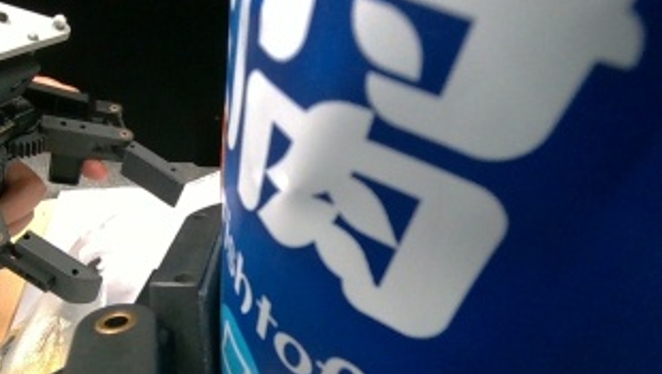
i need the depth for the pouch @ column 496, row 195 It's roughly 1.8 in from the lens.
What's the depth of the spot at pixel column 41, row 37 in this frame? I'd say 8.5 in.
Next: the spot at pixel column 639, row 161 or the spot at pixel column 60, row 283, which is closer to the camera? The spot at pixel column 639, row 161 is nearer the lens.
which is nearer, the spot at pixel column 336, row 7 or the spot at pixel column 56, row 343 The spot at pixel column 336, row 7 is closest.
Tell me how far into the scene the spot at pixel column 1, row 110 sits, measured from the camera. I'd estimate 8.7 in.
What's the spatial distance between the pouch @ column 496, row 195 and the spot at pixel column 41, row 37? Approximately 9.6 in.
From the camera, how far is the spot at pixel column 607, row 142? It's roughly 1.6 in from the lens.
